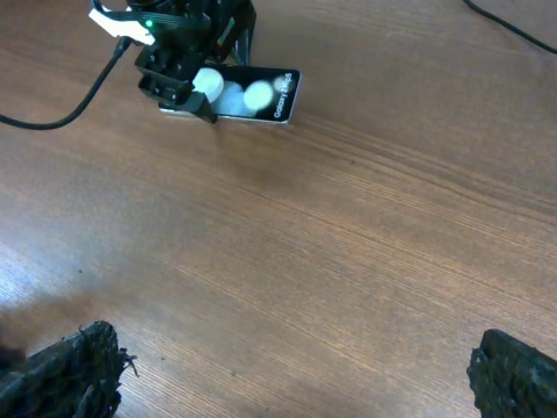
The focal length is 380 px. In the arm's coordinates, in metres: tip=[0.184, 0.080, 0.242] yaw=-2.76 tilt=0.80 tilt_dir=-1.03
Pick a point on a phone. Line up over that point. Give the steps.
Phone: at (251, 93)
Where the gripper would land: (348, 350)
Error right in the picture ≈ -0.100 m
Error up in the picture ≈ 0.274 m
Picture right, in the arm's axes = (cos(yaw), sin(yaw)) = (cos(-2.76), sin(-2.76)) = (-0.928, -0.372)
Picture up, in the arm's axes = (-sin(yaw), cos(yaw)) = (0.372, -0.928)
Move = error right × picture right + error up × picture up = -0.100 × (-0.928, -0.372) + 0.274 × (0.372, -0.928) = (0.195, -0.217) m
Goal = tip + move = (0.184, 0.080) + (0.195, -0.217) = (0.379, -0.137) m
Distance to move = √(0.195² + (-0.217)²) = 0.292 m
Lined up already (within 0.02 m)? 0.292 ≥ 0.02, so no
